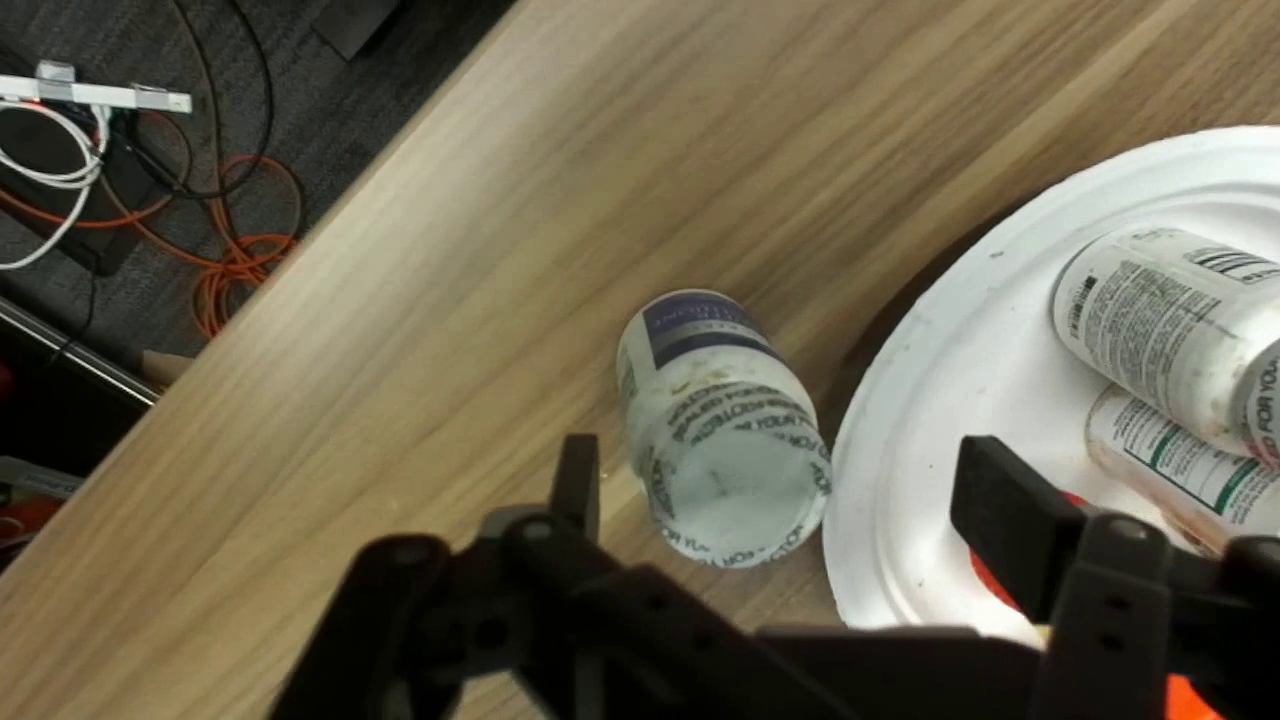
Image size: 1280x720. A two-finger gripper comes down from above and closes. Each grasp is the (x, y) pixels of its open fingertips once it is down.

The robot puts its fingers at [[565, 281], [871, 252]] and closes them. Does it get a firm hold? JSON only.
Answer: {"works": false, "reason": "misses"}

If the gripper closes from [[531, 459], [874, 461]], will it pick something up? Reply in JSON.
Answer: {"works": true}

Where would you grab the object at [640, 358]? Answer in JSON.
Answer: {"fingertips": [[591, 463], [841, 371]]}

